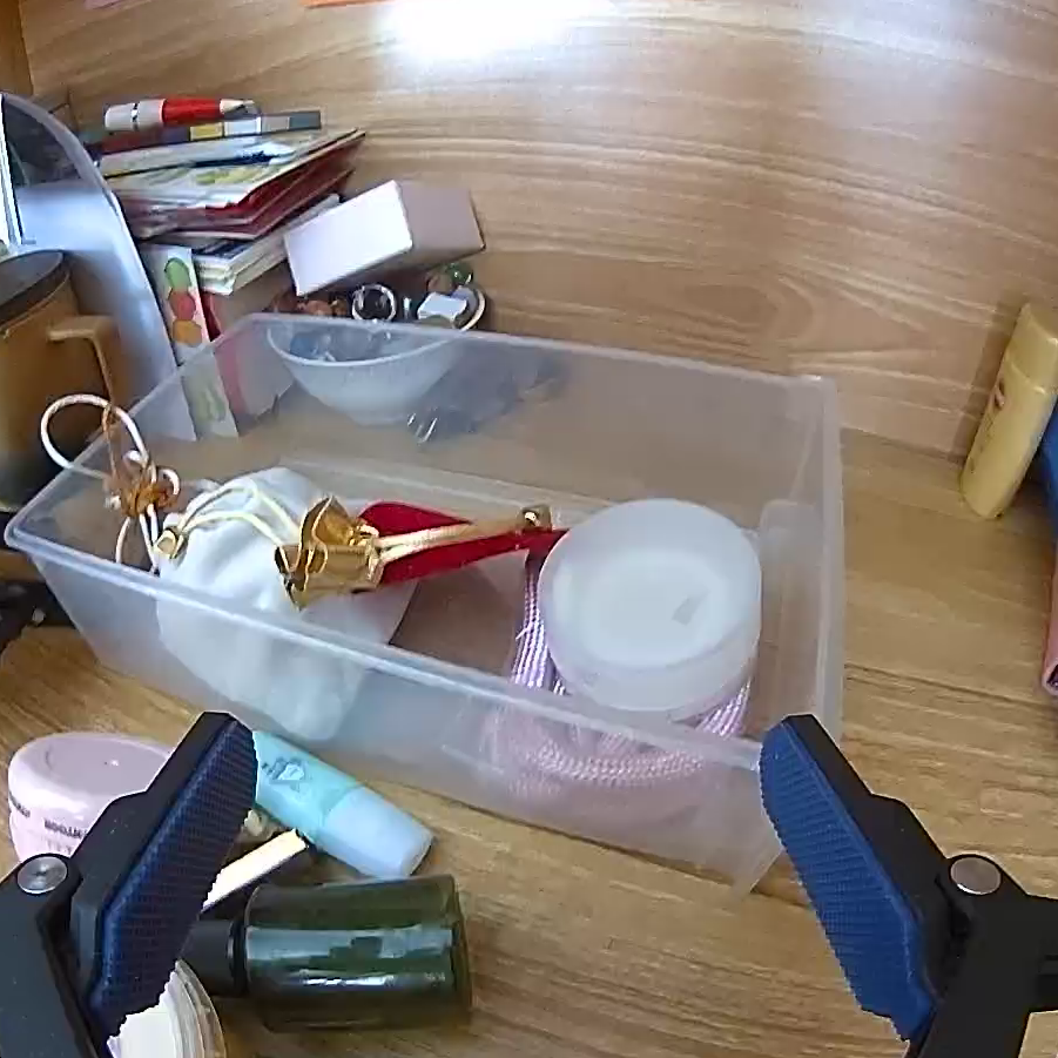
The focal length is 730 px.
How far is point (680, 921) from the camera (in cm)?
17.9
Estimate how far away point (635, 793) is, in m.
0.175
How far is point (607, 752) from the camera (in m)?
0.163
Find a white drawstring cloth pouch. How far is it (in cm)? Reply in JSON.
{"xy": [257, 578], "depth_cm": 22.5}
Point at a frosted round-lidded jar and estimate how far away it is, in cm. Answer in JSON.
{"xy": [652, 606], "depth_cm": 20.0}
